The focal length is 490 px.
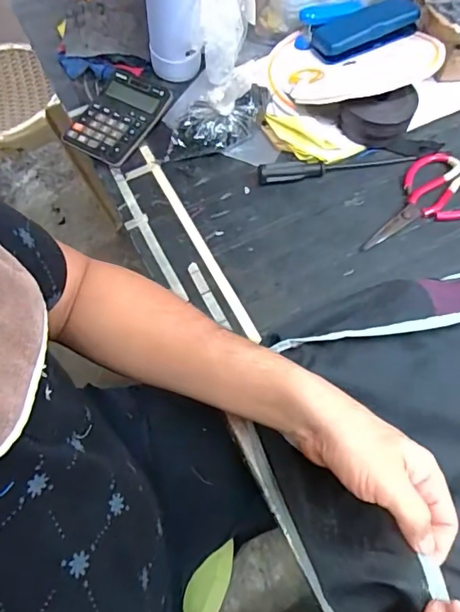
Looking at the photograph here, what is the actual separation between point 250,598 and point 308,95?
3.398 feet

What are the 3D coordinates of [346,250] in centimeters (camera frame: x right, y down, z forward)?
(14.4, -6.8, 59.9)

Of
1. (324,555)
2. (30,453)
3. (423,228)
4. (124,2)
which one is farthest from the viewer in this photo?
(124,2)

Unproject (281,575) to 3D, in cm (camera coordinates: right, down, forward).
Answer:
(11.6, 60.6, 110.3)

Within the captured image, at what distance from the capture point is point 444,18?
675mm

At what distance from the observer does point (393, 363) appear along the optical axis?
0.48 m

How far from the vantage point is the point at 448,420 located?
0.46 meters

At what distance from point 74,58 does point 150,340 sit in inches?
22.21

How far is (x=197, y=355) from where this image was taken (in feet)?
1.32

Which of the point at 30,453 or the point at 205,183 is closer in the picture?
the point at 30,453

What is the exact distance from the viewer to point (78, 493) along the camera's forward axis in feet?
1.14

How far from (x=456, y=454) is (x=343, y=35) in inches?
22.92

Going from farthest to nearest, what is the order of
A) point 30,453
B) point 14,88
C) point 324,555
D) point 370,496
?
1. point 14,88
2. point 324,555
3. point 370,496
4. point 30,453

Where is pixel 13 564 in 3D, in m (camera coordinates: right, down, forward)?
(-0.131, 0.156, 0.295)

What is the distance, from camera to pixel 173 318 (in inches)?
16.31

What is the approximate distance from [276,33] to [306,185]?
0.30 metres

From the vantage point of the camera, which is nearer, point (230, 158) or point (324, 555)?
point (324, 555)

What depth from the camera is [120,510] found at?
379 mm

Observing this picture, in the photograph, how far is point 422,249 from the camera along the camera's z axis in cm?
60.2

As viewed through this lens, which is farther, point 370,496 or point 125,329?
point 125,329

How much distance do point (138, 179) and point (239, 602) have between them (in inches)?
37.42

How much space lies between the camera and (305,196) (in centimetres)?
63.9

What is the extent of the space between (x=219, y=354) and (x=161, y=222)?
29.4cm
